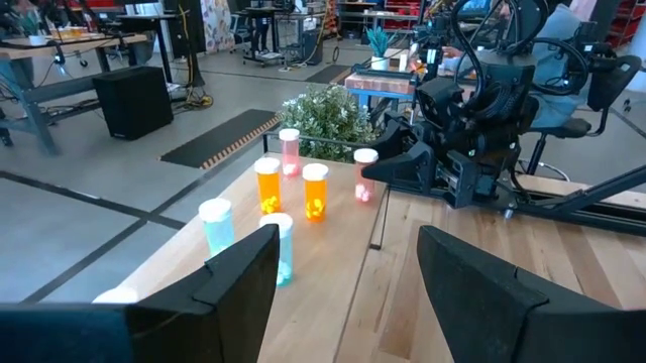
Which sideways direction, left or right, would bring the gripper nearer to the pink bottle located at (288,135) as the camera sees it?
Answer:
Left
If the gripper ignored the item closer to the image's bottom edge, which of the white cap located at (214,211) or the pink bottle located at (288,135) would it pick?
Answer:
The pink bottle
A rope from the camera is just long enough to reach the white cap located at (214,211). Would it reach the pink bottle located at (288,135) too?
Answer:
No
